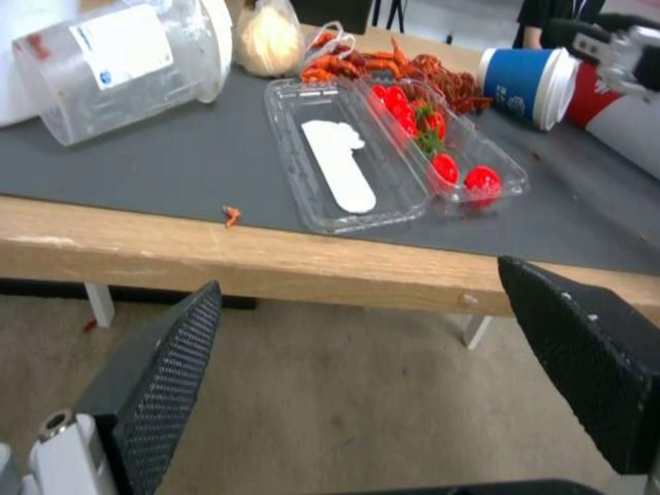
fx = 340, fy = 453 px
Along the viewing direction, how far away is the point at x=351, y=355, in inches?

Depth: 43.0in.

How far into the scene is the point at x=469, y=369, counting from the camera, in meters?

It's roughly 1.162m from the lens.

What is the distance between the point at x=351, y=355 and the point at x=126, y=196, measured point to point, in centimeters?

Straight line: 93.2cm.

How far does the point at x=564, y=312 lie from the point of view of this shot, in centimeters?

The depth is 8.6cm.

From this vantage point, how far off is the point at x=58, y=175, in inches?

Approximately 9.1in.

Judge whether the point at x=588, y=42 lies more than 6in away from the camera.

Yep

